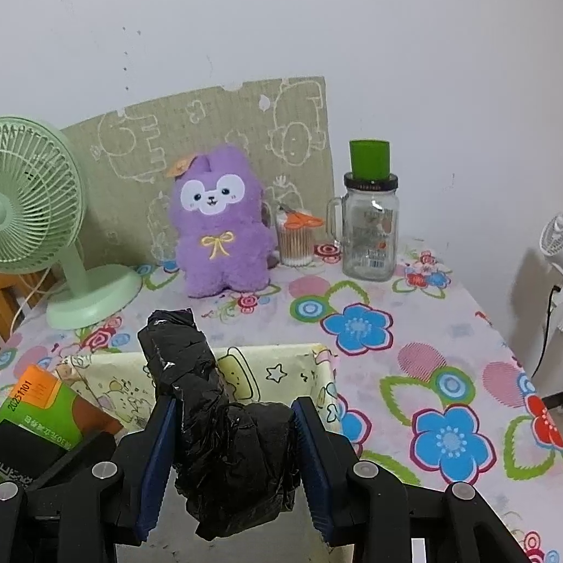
If someone wrote a plus sign in front of their answer for the length of the purple plush minus the length of the green lid, did they err?

no

Would a block dropped immediately to the image-left of the black plastic bag roll crowd the space between the black plastic bag roll and the green lid?

no

Counting pixel columns from the left edge, does the green lid come after the middle column?

yes

Is a small cleared corner of the counter enough for the purple plush if it's enough for the green lid?

no

To place a cup beside the green desk fan on the side away from the purple plush, should it go right or left of the green desk fan in the image?

left

If a vertical line swept across the image from right to left, which would it hit last: the purple plush or the green desk fan?

the green desk fan

